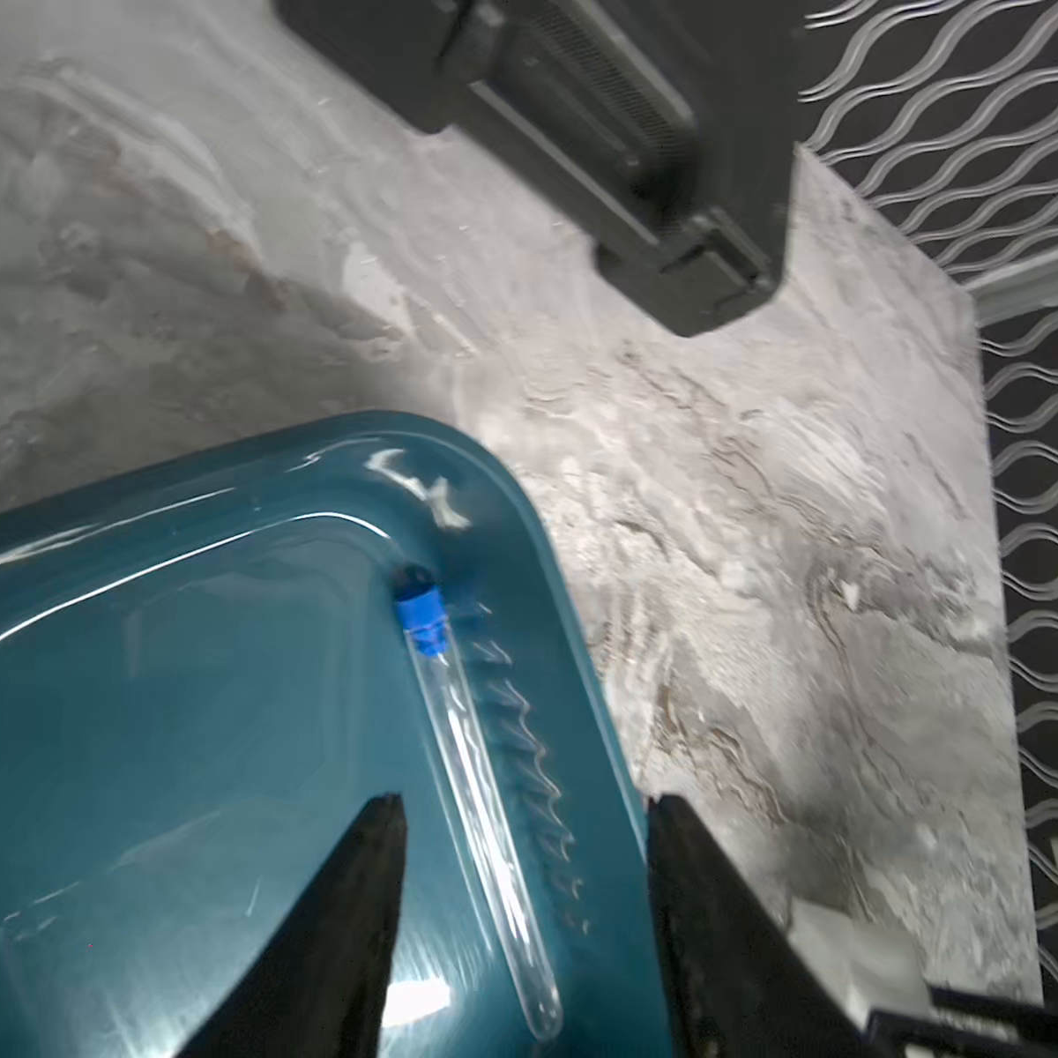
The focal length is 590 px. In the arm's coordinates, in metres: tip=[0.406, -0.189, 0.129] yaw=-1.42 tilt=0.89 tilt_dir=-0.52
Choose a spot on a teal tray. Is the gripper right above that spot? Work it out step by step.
Teal tray: pixel (41, 765)
Going straight down, the gripper lands at: (309, 733)
Error right in the picture ≈ -0.064 m
Error up in the picture ≈ -0.001 m
Picture right, in the arm's axes = (cos(yaw), sin(yaw)) = (cos(-1.42), sin(-1.42)) = (0.150, -0.989)
Picture up, in the arm's axes = (-sin(yaw), cos(yaw)) = (0.989, 0.150)
Move = error right * picture right + error up * picture up = -0.064 * (0.150, -0.989) + (-0.001) * (0.989, 0.150) = (-0.011, 0.063) m
New position = tip + move = (0.406, -0.189) + (-0.011, 0.063) = (0.395, -0.126) m
Distance to move = sqrt((-0.011)^2 + 0.063^2) = 0.064 m
Lined up (within 0.02 m)? 0.064 >= 0.02, so no
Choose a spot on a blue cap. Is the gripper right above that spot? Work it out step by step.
Blue cap: pixel (423, 619)
Going straight down, the gripper lands at: (309, 733)
Error right in the picture ≈ 0.034 m
Error up in the picture ≈ 0.032 m
Picture right, in the arm's axes = (cos(yaw), sin(yaw)) = (cos(-1.42), sin(-1.42)) = (0.150, -0.989)
Picture up, in the arm's axes = (-sin(yaw), cos(yaw)) = (0.989, 0.150)
Move = error right * picture right + error up * picture up = 0.034 * (0.150, -0.989) + 0.032 * (0.989, 0.150) = (0.037, -0.029) m
New position = tip + move = (0.406, -0.189) + (0.037, -0.029) = (0.443, -0.218) m
Distance to move = sqrt(0.037^2 + (-0.029)^2) = 0.047 m
Lined up (within 0.02 m)? 0.047 >= 0.02, so no
